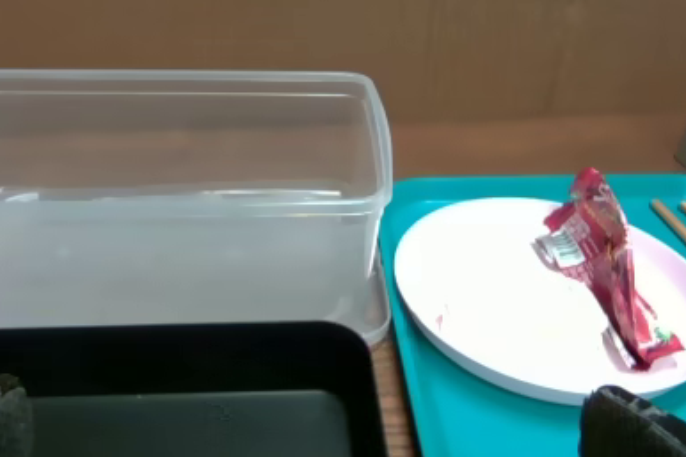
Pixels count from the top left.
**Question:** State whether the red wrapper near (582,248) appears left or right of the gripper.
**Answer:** Right.

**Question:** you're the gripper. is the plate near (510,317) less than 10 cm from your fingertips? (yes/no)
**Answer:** No.

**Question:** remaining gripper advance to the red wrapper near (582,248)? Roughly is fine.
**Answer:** About 25 cm.

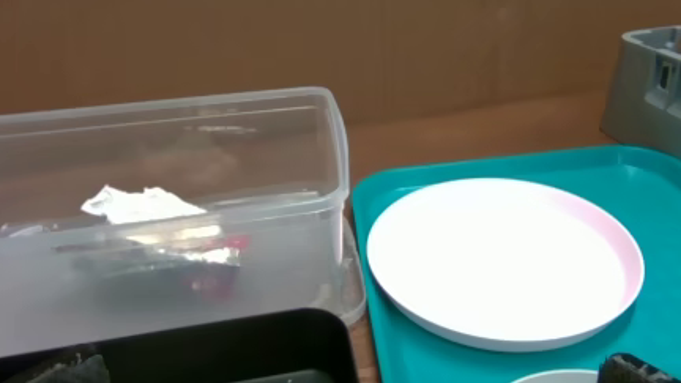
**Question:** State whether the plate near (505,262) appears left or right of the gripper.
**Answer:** Right.

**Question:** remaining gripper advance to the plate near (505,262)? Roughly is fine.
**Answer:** About 24 cm.

